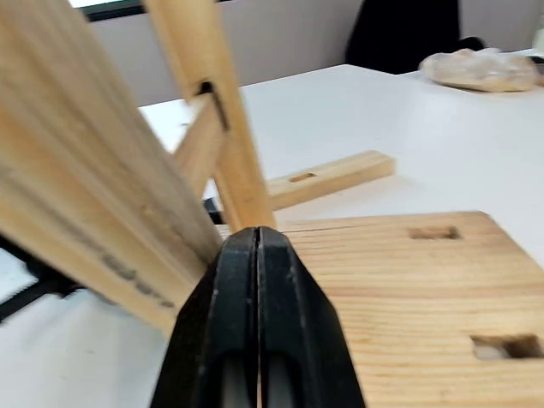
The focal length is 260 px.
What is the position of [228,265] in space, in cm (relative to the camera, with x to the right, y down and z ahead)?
(-1.1, 1.6, 6.6)

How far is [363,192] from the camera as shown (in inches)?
11.37

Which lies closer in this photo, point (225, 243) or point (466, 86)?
point (225, 243)

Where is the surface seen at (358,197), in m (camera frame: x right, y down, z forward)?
(0.093, -0.007, 0.283)

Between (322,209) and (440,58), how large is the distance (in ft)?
1.69

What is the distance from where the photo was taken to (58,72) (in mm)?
63

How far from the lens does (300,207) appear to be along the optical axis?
281mm

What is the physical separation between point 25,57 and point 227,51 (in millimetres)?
94

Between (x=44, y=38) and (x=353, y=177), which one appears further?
(x=353, y=177)

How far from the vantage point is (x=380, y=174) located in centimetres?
30.5

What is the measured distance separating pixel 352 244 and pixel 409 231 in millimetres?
46

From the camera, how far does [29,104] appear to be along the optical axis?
56 mm

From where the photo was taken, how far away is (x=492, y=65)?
1.607 feet

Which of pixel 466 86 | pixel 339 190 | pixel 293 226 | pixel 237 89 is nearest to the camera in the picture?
pixel 237 89

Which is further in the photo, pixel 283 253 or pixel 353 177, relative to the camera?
pixel 353 177

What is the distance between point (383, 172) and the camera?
305mm

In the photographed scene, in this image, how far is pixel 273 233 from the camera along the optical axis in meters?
0.08

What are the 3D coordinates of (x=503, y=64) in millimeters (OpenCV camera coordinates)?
(413, -248, 482)

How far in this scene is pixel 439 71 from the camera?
0.55m

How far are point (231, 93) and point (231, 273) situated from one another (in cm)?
11.0

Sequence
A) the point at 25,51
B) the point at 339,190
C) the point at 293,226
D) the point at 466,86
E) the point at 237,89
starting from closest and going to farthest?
the point at 25,51 → the point at 237,89 → the point at 293,226 → the point at 339,190 → the point at 466,86

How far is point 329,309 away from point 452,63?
660 millimetres
